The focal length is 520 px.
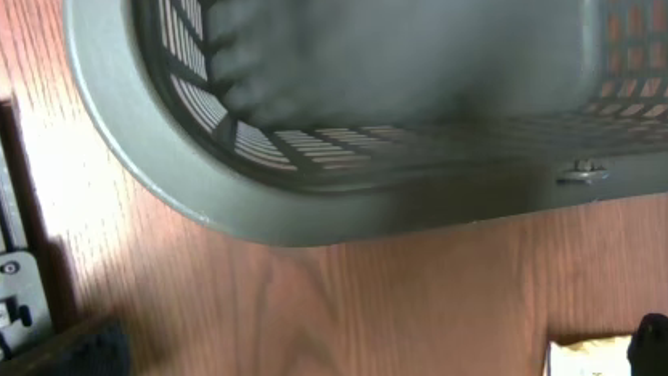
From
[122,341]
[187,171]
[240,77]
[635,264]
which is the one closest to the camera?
[122,341]

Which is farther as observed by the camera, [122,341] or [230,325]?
[230,325]

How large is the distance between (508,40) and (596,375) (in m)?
0.326

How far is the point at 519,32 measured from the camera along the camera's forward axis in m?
0.450

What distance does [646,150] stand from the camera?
22.0 cm

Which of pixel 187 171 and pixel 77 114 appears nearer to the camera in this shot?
pixel 187 171

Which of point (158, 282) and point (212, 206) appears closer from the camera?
point (212, 206)

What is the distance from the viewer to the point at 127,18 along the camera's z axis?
0.155 metres

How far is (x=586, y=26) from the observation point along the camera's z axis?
1.523ft

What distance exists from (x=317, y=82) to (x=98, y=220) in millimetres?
200

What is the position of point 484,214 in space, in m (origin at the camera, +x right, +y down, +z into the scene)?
(0.055, 0.010, 0.189)

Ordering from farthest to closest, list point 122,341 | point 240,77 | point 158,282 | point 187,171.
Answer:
1. point 158,282
2. point 240,77
3. point 187,171
4. point 122,341

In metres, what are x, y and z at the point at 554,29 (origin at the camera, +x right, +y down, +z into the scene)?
(0.203, -0.146, 0.458)

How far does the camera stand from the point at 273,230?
0.567ft

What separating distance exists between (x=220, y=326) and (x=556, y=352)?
1.025 feet

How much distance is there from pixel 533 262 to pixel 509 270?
0.094 feet

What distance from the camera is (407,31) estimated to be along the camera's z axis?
0.426 meters

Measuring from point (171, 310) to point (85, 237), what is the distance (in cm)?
8.8

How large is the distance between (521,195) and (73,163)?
34.8cm

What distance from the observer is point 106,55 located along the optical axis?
0.513ft

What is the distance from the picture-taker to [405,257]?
1.579 ft

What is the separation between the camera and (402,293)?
1.584 ft

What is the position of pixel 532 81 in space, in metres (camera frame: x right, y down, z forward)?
(0.180, -0.097, 0.456)
